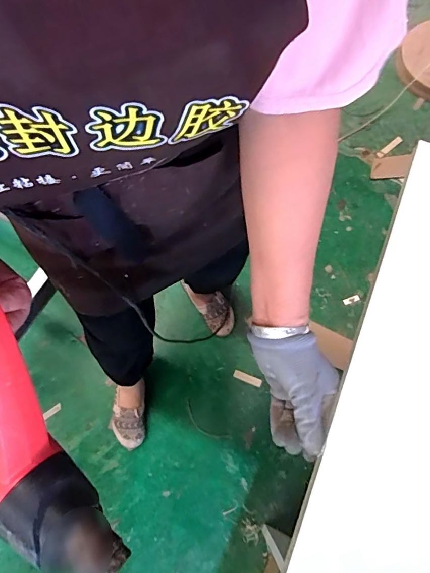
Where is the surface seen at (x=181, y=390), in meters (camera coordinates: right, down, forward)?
(-0.097, 0.305, 1.177)

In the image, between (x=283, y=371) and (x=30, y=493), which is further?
(x=283, y=371)

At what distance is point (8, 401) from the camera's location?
279 mm

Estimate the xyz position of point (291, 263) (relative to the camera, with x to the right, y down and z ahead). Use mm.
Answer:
(68, -20, 357)

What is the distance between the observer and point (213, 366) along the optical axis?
3.880ft

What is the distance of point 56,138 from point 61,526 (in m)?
0.27

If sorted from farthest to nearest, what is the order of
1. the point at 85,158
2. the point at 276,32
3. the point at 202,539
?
1. the point at 202,539
2. the point at 85,158
3. the point at 276,32

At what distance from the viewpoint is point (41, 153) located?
21.2 centimetres

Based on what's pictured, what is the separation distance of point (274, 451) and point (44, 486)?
3.086 ft

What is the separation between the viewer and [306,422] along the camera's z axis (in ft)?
1.26

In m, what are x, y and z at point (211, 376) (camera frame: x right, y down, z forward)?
(-0.011, 0.265, 1.187)

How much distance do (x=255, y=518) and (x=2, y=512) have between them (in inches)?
36.21

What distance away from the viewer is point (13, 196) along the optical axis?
25.1 cm

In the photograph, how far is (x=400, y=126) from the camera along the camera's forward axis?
149.2 cm

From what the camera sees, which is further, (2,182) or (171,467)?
(171,467)

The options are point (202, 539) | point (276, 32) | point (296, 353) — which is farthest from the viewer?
point (202, 539)

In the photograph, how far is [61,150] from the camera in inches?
8.26

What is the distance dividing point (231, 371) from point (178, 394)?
0.17 metres

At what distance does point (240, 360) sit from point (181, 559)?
53.7cm

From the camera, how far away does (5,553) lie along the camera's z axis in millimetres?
1050

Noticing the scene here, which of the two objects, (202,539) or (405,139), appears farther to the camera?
(405,139)

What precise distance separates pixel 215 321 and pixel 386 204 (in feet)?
2.40

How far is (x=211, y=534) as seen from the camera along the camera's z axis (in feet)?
3.45
